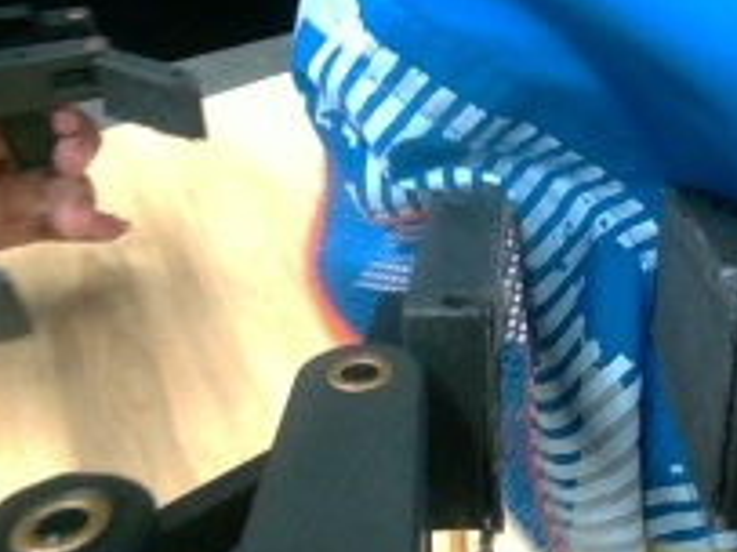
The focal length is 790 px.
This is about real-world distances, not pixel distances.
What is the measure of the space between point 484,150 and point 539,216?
0.44 inches

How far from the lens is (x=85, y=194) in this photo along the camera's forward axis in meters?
0.325

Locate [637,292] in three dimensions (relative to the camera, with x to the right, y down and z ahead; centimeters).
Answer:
(3.5, 0.2, 10.1)

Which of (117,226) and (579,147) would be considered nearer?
(579,147)

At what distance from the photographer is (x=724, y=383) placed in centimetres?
7.5

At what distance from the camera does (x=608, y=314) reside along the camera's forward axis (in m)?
0.101

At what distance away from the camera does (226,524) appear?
70mm

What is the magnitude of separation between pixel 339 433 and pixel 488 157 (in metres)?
0.049

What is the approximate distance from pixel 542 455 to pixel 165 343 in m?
0.282

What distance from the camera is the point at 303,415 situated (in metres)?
0.068

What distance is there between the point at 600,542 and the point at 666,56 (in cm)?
8.0

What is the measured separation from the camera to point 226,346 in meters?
0.369

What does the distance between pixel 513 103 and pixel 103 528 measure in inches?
2.39

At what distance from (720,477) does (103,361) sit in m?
0.329

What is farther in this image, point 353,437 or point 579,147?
point 579,147

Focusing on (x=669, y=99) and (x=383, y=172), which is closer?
(x=669, y=99)

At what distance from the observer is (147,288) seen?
0.397 meters

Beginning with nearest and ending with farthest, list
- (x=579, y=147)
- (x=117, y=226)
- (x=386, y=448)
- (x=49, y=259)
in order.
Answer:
(x=386, y=448), (x=579, y=147), (x=117, y=226), (x=49, y=259)

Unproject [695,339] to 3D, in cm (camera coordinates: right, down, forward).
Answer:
(3.6, 0.7, 8.3)

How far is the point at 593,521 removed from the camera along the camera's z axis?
0.391ft

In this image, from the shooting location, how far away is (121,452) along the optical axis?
34.0 centimetres

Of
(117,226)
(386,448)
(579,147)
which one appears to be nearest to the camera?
(386,448)

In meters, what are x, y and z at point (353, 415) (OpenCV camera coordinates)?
(-0.001, 0.011, 0.067)
